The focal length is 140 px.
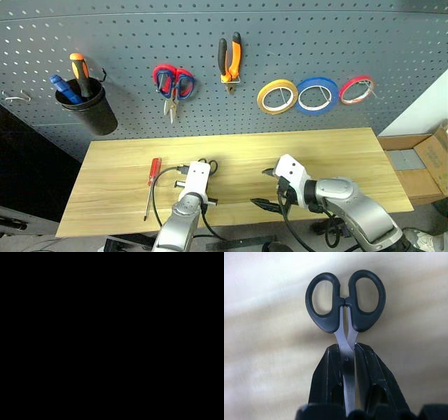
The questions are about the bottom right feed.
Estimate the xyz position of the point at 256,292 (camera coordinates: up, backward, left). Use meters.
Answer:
(0.042, -0.130, 0.075)

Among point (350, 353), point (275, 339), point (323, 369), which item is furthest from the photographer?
point (275, 339)

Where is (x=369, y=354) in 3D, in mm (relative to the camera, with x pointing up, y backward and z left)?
(-10, -81, -19)

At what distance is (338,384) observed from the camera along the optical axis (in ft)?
0.209

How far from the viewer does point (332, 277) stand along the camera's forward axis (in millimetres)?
105

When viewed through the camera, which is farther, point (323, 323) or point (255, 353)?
point (255, 353)

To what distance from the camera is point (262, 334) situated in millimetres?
125

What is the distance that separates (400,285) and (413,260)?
25 mm

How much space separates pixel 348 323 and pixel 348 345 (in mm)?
16

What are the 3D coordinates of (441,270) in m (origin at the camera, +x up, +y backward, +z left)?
(0.055, -0.111, -0.086)

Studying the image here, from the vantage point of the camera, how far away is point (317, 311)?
0.378 ft

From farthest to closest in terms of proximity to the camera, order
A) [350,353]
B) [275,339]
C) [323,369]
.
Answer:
[275,339] > [350,353] > [323,369]

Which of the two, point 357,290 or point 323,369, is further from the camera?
point 357,290

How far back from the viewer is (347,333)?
4.08 inches

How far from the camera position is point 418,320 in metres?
0.107

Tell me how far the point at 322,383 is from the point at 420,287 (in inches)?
4.22

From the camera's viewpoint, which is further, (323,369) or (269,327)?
(269,327)

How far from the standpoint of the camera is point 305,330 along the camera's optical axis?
0.120m

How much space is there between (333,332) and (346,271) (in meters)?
0.058

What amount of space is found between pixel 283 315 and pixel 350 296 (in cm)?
6.3

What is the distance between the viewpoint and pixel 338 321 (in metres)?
0.099

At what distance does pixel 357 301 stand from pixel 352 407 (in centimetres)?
7.4

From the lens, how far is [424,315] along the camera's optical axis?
10.7cm
